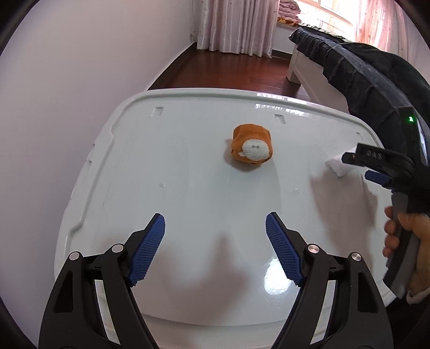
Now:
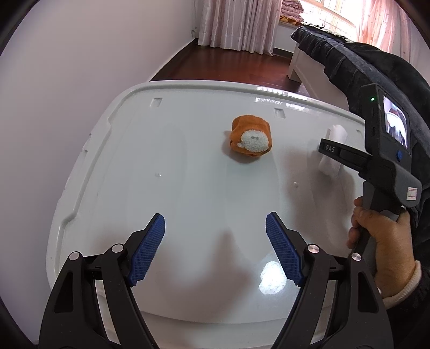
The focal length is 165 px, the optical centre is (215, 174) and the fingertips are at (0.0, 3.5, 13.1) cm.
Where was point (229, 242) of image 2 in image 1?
[226, 244]
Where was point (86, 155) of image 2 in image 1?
[90, 165]
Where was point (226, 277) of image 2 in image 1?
[224, 279]
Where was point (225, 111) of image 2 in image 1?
[226, 120]
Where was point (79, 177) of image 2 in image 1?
[85, 187]
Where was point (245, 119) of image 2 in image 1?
[245, 127]
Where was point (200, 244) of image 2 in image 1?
[202, 248]
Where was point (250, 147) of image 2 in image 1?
[251, 156]
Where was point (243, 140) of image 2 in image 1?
[245, 149]
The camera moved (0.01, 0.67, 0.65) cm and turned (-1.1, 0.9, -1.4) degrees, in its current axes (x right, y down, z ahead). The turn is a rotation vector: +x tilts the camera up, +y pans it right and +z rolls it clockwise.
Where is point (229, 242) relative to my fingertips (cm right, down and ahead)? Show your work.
Match in image 1: (226, 244)
Lens distortion: small
With the camera's turn undone = (226, 244) rotated by (1.1, -0.9, 1.4) degrees = (222, 240)
Disparity in x = 222 - 229 = -7 px, too small to triangulate
Estimated depth ~ 15.8 cm
Right of the camera ~ 1.3 cm
Down from the camera ~ 7.0 cm
Offset = (right, down, depth) - fingertips = (1.3, 7.0, 15.8) - (0.0, 3.5, 13.1) = (1.3, 3.5, 2.7) cm
Between the fingers? no
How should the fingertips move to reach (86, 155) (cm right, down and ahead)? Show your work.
Match in image 1: (90, 165)
Lens distortion: too large to triangulate
Estimated depth ~ 19.5 cm
Right of the camera ~ -20.0 cm
Down from the camera ~ -2.9 cm
Offset = (right, down, depth) - fingertips = (-20.0, -2.9, 19.5) - (0.0, 3.5, 13.1) = (-20.0, -6.4, 6.4) cm
Between the fingers? no
